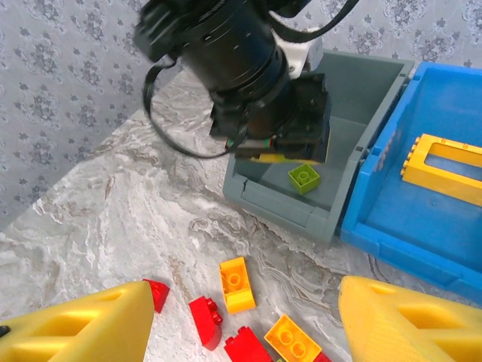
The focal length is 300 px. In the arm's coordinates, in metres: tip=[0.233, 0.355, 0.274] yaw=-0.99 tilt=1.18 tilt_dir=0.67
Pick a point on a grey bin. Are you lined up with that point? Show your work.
Grey bin: at (279, 202)
Going straight down, the gripper lands: below the picture
Error right in the picture ≈ 0.001 m
Error up in the picture ≈ 0.177 m
Picture right, in the arm's axes = (cos(yaw), sin(yaw)) = (cos(-0.99), sin(-0.99)) = (0.549, -0.836)
Picture up, in the arm's axes = (-sin(yaw), cos(yaw)) = (0.836, 0.549)
Move = error right · picture right + error up · picture up = 0.001 · (0.549, -0.836) + 0.177 · (0.836, 0.549) = (0.149, 0.096) m
Goal = tip + move = (0.233, 0.355) + (0.149, 0.096) = (0.382, 0.451) m
Distance to move = √(0.149² + 0.096²) = 0.177 m
Lined up (within 0.02 m)? 0.177 ≥ 0.02, so no
